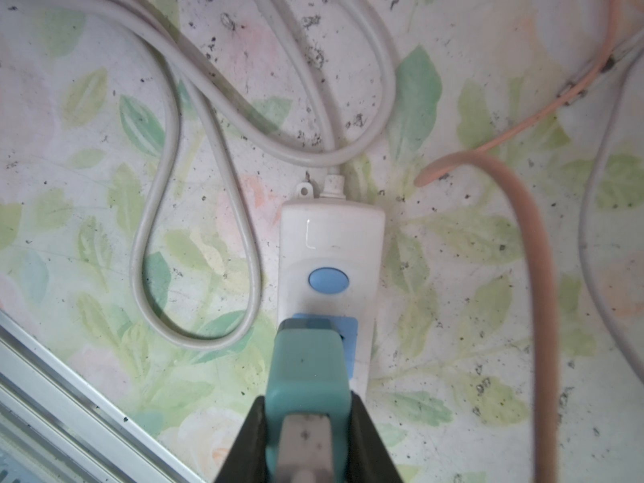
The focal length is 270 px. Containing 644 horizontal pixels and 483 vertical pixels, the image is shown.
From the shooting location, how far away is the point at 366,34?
0.145m

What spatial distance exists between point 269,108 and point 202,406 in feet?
0.601

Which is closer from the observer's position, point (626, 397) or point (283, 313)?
point (283, 313)

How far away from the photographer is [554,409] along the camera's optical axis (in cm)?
17.8

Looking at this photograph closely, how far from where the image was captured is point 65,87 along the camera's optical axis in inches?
5.75

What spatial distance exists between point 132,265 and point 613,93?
0.902ft

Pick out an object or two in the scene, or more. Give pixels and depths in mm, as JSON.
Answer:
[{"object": "white power strip", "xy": [330, 238], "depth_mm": 130}, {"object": "teal plug", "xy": [307, 363], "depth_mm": 86}]

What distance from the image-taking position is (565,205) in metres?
0.159

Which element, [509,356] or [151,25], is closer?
[151,25]

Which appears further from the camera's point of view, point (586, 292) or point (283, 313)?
point (586, 292)

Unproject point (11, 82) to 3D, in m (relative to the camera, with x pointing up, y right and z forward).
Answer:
(0.083, -0.172, 0.145)

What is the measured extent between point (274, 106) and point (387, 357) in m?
0.155

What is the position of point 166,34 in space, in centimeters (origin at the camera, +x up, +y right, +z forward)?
(9.7, -7.9, 13.7)

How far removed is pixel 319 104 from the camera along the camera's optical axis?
0.476ft

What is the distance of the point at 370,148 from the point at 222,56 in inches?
3.59

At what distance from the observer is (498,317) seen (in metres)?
0.168

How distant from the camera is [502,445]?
182mm

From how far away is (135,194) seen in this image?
0.508ft
